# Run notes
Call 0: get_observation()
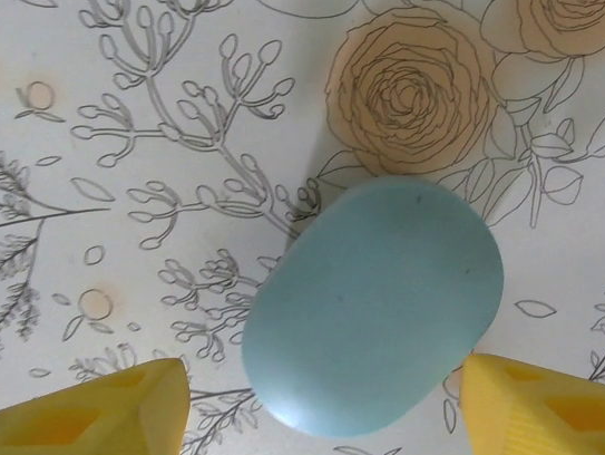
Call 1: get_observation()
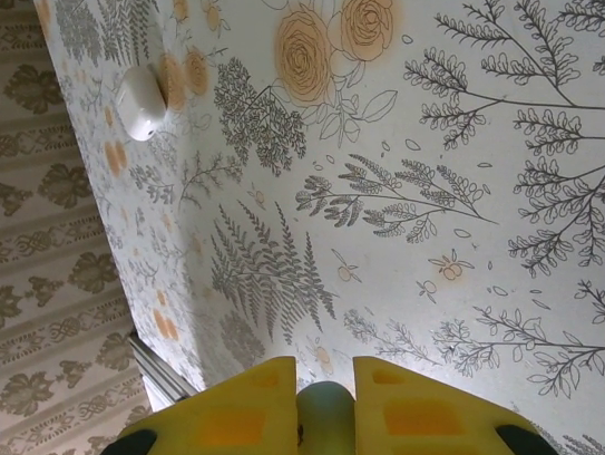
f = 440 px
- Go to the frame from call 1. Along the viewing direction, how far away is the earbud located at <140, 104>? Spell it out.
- three hundred ten millimetres
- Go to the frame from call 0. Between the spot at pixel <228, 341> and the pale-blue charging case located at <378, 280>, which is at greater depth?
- the spot at pixel <228, 341>
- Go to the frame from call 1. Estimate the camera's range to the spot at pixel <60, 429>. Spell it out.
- six hundred ninety-six millimetres
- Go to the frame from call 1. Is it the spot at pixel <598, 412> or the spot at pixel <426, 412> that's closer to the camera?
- the spot at pixel <426, 412>
